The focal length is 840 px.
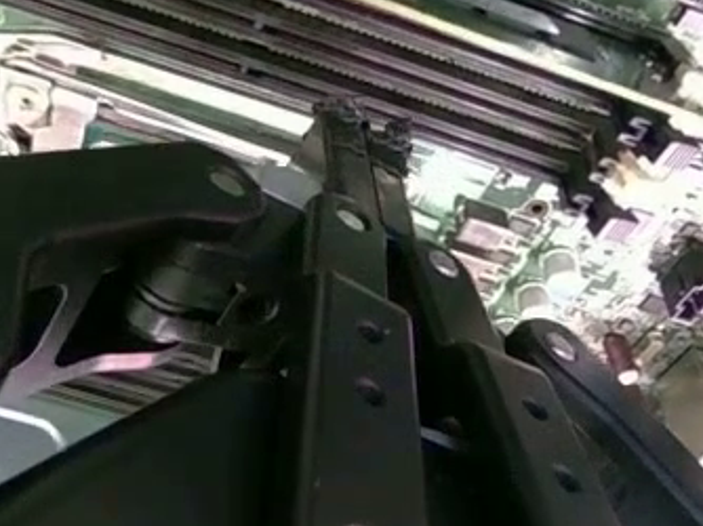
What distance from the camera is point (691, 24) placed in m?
0.157

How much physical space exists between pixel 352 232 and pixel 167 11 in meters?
0.072

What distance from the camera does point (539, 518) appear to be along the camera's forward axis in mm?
79

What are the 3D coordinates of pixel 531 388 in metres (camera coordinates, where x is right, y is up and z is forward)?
(0.020, -0.014, 0.098)

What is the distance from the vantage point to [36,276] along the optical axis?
85 mm

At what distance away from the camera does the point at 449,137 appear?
17.3cm

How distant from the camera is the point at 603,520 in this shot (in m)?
0.083

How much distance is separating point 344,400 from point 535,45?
89 mm

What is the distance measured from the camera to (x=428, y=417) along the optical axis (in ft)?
0.339

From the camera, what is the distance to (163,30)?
15.7 cm

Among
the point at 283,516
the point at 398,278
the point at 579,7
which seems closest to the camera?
the point at 283,516

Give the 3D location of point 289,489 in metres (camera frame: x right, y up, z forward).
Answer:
(-0.005, -0.018, 0.069)

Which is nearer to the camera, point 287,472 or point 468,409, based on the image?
point 287,472

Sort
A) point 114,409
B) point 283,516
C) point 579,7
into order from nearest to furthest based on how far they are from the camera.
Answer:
point 283,516 < point 579,7 < point 114,409

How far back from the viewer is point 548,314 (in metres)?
0.203

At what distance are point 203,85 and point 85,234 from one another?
0.087m

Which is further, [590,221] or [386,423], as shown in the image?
[590,221]

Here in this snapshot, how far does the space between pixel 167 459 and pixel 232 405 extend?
0.036ft

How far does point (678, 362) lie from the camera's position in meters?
0.225

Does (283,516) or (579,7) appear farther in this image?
(579,7)

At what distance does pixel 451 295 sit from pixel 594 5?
7.2 cm

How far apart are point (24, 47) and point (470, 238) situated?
0.103m

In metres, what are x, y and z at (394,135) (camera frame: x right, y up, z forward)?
(0.008, 0.024, 0.156)
